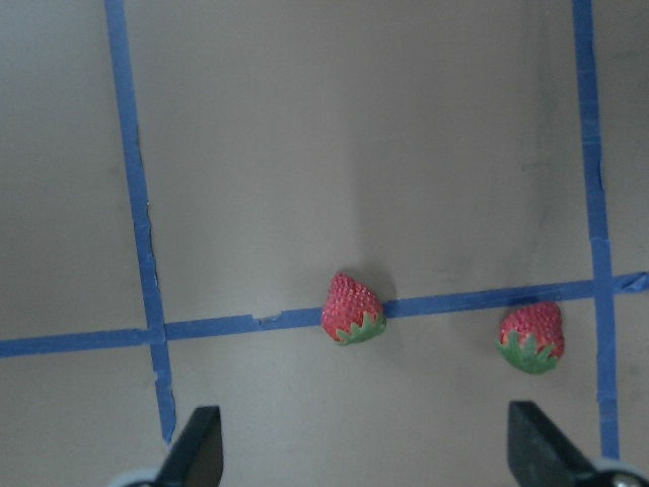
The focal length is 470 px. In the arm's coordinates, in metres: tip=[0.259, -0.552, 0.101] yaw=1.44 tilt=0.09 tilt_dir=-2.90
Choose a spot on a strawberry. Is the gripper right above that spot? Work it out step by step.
Strawberry: at (352, 309)
Going straight down, the gripper lands at: (355, 346)
Offset right in the picture ≈ -0.002 m
Offset up in the picture ≈ 0.025 m
Picture right, in the arm's axes = (cos(yaw), sin(yaw)) = (cos(1.44), sin(1.44)) = (0.130, 0.991)
Picture up, in the arm's axes = (-sin(yaw), cos(yaw)) = (-0.991, 0.130)
Move = offset right × picture right + offset up × picture up = -0.002 × (0.130, 0.991) + 0.025 × (-0.991, 0.130) = (-0.025, 0.001) m
Target = tip + move = (0.259, -0.552) + (-0.025, 0.001) = (0.234, -0.551) m
Length of the move = √((-0.025)² + 0.001²) = 0.025 m
Lined up (within 0.02 m)? 0.025 ≥ 0.02, so no
